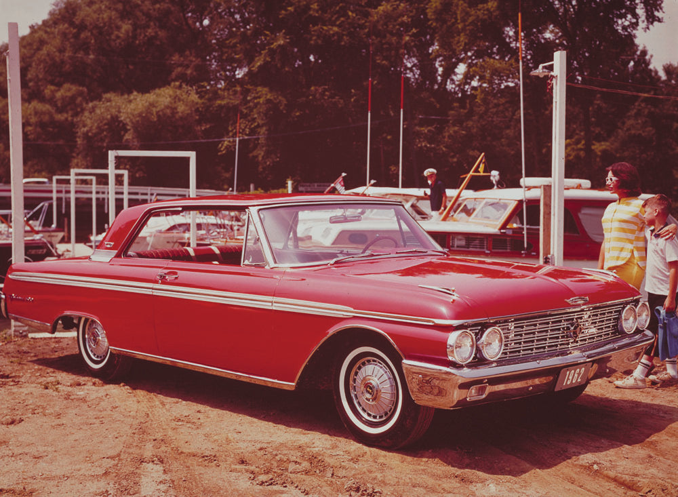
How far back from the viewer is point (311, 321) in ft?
17.5

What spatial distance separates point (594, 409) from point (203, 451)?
2955mm

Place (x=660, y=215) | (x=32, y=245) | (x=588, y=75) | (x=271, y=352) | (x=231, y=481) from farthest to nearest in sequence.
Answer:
(x=588, y=75) > (x=32, y=245) > (x=660, y=215) > (x=271, y=352) > (x=231, y=481)

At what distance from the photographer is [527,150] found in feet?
153

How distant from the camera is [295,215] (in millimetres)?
6105

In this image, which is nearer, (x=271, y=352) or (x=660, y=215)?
(x=271, y=352)

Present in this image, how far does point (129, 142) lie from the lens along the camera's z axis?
46656 mm

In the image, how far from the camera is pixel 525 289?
5051 millimetres

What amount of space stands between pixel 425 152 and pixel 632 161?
1062 cm

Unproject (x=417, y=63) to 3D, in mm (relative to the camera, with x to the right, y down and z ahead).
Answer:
(4401, -10312, 46750)

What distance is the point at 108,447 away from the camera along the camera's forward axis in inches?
207

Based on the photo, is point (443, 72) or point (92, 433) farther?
point (443, 72)

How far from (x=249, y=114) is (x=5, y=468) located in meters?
42.5

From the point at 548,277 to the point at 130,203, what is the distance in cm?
4482

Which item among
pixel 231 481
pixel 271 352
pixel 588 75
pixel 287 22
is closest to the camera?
pixel 231 481

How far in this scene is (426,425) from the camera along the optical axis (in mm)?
4984

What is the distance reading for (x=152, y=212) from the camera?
23.3ft

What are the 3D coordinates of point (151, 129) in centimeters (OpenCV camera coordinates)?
(-1047, -662, 4684)

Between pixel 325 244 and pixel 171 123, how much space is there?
140 ft

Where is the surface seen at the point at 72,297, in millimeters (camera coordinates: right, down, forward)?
(-2326, 426, 7316)

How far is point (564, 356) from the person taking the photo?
5.10m

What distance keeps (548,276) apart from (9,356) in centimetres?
586

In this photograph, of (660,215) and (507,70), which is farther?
(507,70)
